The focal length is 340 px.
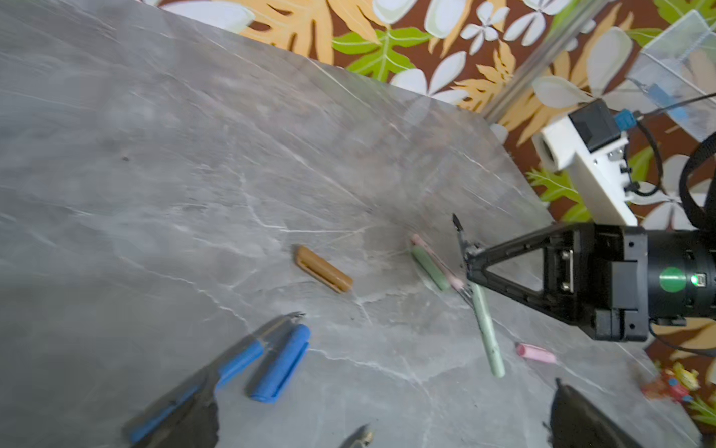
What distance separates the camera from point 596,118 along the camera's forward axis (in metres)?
0.221

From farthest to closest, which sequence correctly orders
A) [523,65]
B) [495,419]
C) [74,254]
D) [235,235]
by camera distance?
[523,65] → [495,419] → [235,235] → [74,254]

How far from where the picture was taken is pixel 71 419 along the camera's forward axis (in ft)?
0.626

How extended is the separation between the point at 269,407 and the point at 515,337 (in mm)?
309

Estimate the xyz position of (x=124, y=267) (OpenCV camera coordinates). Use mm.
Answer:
(-157, 27, 242)

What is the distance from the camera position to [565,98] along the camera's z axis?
715 mm

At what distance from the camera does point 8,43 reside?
290mm

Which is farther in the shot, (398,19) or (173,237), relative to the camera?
(398,19)

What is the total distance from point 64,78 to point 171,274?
188 mm

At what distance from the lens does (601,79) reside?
0.657 metres

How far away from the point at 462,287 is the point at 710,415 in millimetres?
571

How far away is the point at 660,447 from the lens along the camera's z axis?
17.25 inches

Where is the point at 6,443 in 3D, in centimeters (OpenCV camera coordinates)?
(-16.6, 9.7, 17.6)

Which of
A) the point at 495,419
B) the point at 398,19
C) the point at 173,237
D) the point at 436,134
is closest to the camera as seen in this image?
the point at 173,237

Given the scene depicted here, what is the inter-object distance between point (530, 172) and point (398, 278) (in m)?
0.587

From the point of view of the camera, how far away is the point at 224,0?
434 mm

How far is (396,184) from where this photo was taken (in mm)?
461

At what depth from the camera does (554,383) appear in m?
0.401

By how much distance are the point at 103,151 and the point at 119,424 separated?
0.188 m

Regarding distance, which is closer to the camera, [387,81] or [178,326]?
[178,326]

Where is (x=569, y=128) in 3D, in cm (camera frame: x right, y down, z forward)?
(15.0, -6.3, 22.6)

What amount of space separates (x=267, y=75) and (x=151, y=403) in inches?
14.48

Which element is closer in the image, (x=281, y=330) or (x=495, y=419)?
(x=281, y=330)
